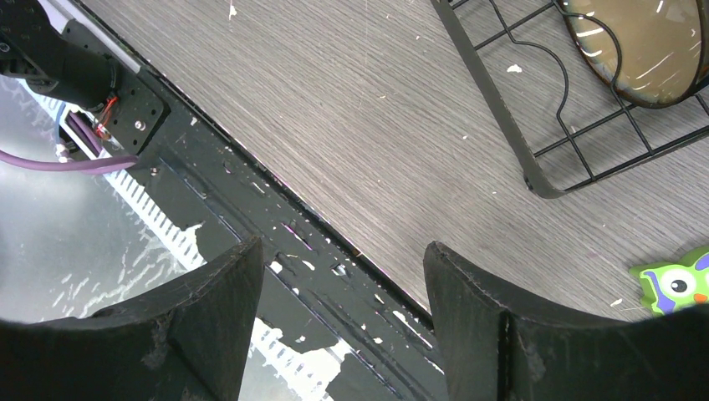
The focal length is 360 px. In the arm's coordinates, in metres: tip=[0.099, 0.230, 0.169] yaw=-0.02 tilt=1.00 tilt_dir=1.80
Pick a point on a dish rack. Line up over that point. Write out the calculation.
Dish rack: pixel (629, 114)
Spot straight below the gripper: (413, 241)
Gap right in the picture ~ 0.144 m
Gap up in the picture ~ 0.082 m
Picture right, in the arm's axes = (cos(yaw), sin(yaw)) = (cos(-0.02), sin(-0.02)) = (1.000, -0.020)
Picture up, in the arm's axes = (-sin(yaw), cos(yaw)) = (0.020, 1.000)
Move = gap right * picture right + gap up * picture up = 0.144 * (1.000, -0.020) + 0.082 * (0.020, 1.000) = (0.146, 0.079) m
Target = tip + move = (0.099, 0.230) + (0.146, 0.079) = (0.245, 0.309) m
Distance to move = sqrt(0.146**2 + 0.079**2) = 0.166 m
Lined up before moving (within 0.02 m)? 0.166 >= 0.02, so no
